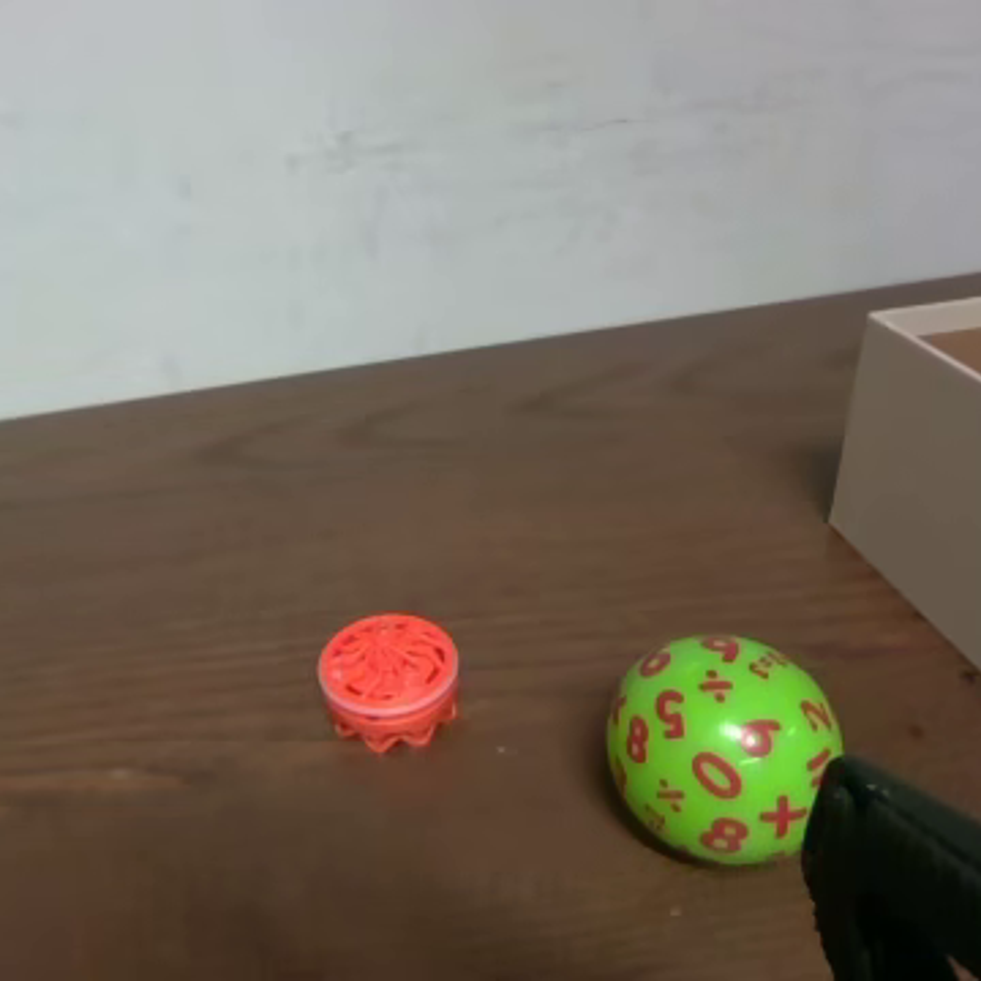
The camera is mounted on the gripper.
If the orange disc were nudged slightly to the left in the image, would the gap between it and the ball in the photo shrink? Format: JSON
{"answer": "no"}

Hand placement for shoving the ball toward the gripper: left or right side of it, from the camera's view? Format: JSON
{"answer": "right"}

